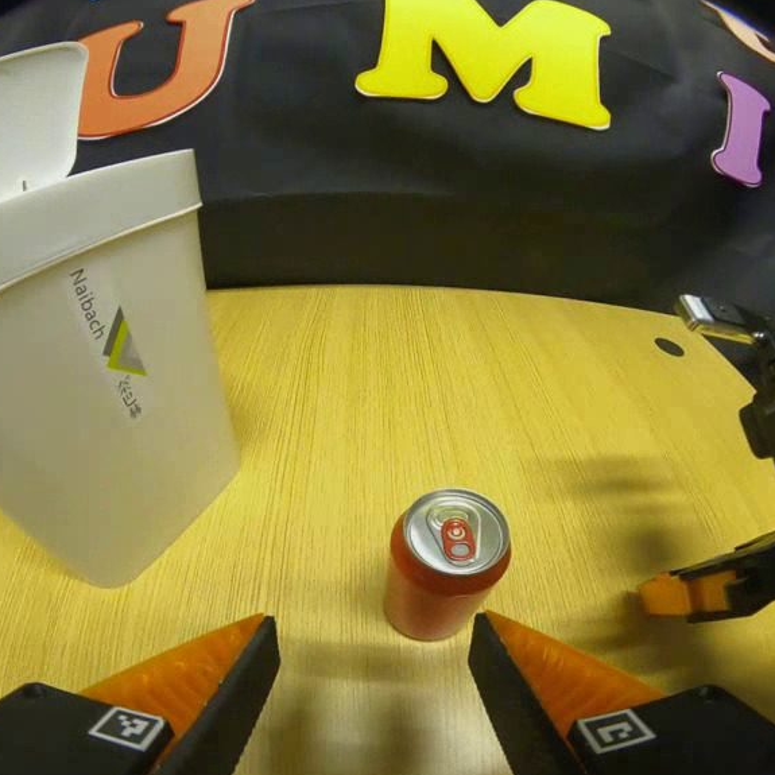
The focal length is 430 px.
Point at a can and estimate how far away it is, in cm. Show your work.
Pixel: (448, 565)
Edge pixels: (390, 558), (504, 571)
Size in the image = √((504 − 390)² + (571 − 558)²) = 115 px
Physical size ≈ 5.3 cm
Distance from the camera = focal length × physical size ÷ size in the image = 430 × 5.3 ÷ 115 = 19.8 cm
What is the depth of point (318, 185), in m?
0.439
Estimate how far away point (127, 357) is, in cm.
19.8
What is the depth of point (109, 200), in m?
0.133
